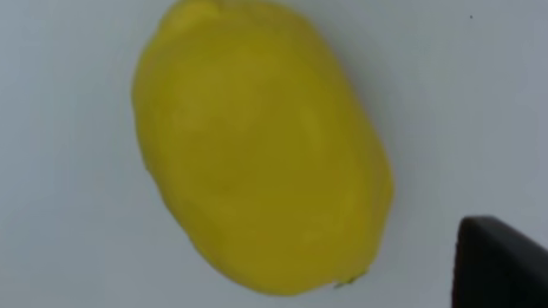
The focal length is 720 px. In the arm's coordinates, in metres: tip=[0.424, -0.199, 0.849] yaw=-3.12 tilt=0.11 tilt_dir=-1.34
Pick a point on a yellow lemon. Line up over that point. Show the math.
Yellow lemon: at (263, 146)
Spot straight below the gripper: (190, 126)
Gap right in the image ≈ 0.019 m
Gap up in the image ≈ -0.005 m
Image right, in the arm's axes = (cos(yaw), sin(yaw)) = (cos(-3.12), sin(-3.12)) = (-1.000, -0.022)
Image up, in the arm's axes = (-sin(yaw), cos(yaw)) = (0.022, -1.000)
Move = gap right * image right + gap up * image up = 0.019 * (-1.000, -0.022) + (-0.005) * (0.022, -1.000) = (-0.019, 0.005) m
Target = tip + move = (0.424, -0.199) + (-0.019, 0.005) = (0.405, -0.194) m
Distance to move = sqrt((-0.019)^2 + 0.005^2) = 0.01965 m
Already lined up (within 0.02 m)? 0.01965 < 0.02, so yes
